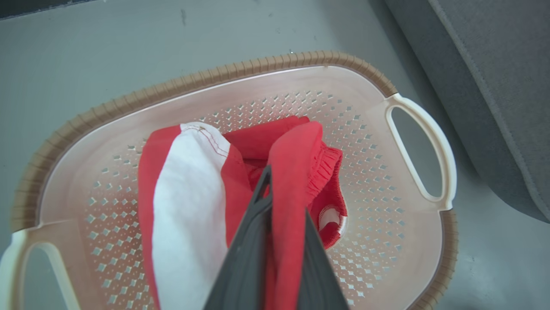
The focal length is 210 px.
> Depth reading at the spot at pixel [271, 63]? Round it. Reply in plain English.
The spot at pixel [271, 63] sits about 8 inches away.
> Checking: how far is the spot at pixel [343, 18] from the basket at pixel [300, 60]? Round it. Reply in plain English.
About 11 inches, straight-line.
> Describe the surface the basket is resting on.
A smooth gray floor
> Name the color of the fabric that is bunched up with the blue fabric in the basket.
No blue fabric; it's red and white.
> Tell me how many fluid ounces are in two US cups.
Two US cups equal 16 US fluid ounces.
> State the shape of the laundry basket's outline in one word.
Oval
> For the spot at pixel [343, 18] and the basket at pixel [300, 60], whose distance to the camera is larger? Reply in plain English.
The spot at pixel [343, 18] is further.
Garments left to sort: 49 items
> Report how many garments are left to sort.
49 items
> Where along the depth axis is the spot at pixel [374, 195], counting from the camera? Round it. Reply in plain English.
About 9 inches.
